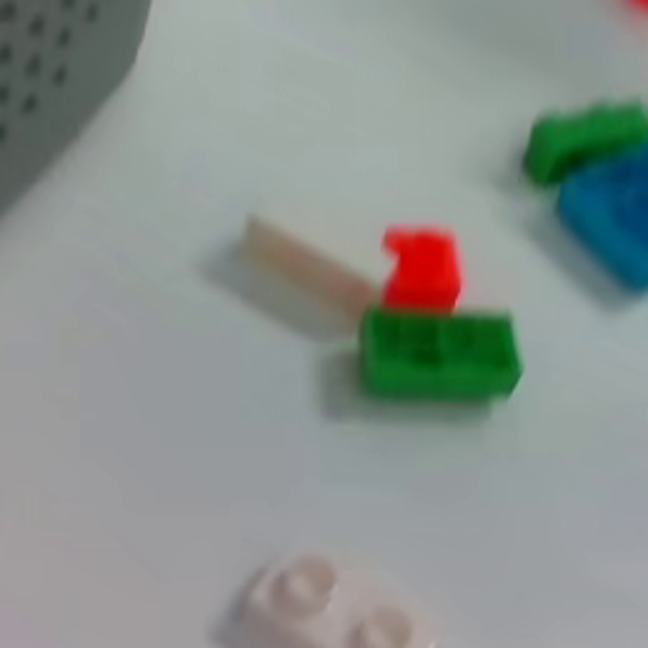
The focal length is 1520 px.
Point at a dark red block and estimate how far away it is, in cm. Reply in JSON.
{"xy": [426, 281], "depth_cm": 32.1}
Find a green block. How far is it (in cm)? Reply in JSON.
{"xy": [419, 356], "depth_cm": 30.7}
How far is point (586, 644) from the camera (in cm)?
28.3
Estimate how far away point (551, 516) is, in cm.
30.1
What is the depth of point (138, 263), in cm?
32.3
